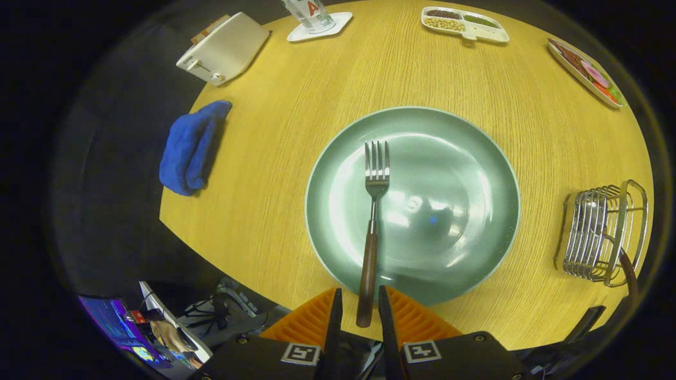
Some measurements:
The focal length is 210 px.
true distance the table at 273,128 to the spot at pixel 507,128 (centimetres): 30.3
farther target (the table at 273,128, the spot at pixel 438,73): table at 273,128
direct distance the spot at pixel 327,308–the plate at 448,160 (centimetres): 18.0
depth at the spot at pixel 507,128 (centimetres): 17.0
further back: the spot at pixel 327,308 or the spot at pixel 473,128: spot at pixel 473,128
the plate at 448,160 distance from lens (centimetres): 18.5
